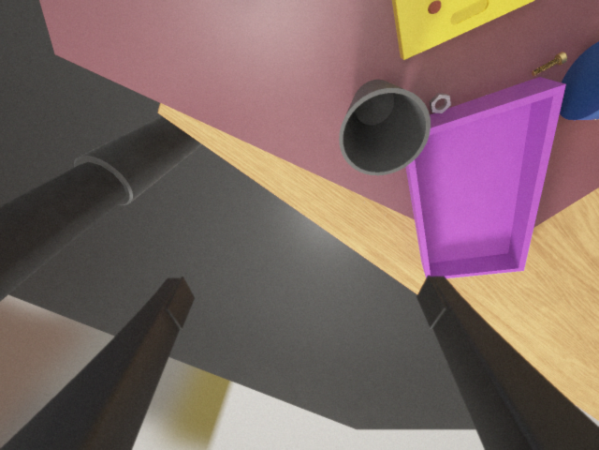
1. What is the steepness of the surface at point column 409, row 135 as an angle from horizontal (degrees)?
84 degrees
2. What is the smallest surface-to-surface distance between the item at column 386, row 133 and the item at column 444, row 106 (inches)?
1.2 inches
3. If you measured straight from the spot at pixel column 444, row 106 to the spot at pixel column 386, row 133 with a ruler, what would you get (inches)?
2.5 inches
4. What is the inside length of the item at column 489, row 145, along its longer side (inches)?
8.9 inches
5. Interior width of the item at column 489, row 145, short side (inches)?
4.2 inches
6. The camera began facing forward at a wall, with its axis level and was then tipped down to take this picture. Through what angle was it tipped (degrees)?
48 degrees
